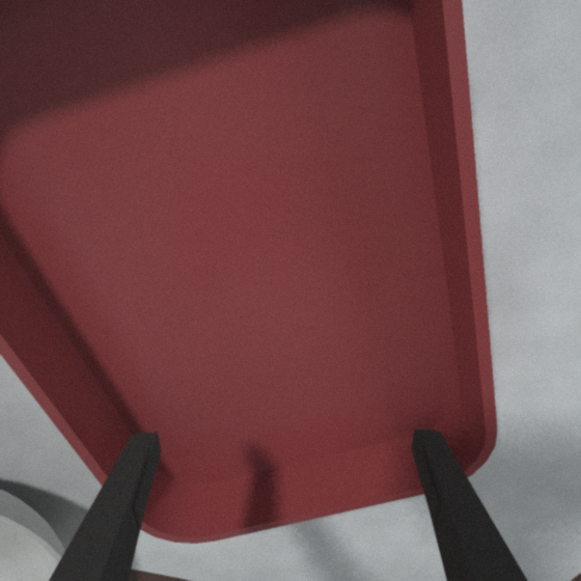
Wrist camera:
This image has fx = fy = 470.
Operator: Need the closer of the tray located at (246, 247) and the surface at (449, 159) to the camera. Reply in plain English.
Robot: In this photo, of the tray located at (246, 247) and the surface at (449, 159), the one closer to the camera is the surface at (449, 159).
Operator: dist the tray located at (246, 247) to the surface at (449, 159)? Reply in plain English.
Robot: Taking depth into account, the tray located at (246, 247) and the surface at (449, 159) are 6.5 centimetres apart.
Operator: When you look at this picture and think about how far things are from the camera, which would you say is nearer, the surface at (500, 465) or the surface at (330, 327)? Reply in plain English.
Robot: Of the surface at (500, 465) and the surface at (330, 327), the one in front from the camera's view is the surface at (330, 327).
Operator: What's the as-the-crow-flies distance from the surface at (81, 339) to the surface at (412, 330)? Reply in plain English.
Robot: The distance from the surface at (81, 339) to the surface at (412, 330) is 11.7 centimetres.
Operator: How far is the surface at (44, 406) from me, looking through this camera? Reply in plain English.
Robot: The surface at (44, 406) appears at a camera distance of 14.5 centimetres.
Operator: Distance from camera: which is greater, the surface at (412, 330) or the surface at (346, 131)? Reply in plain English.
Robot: Measured from the camera, the farther of the surface at (412, 330) and the surface at (346, 131) is the surface at (412, 330).
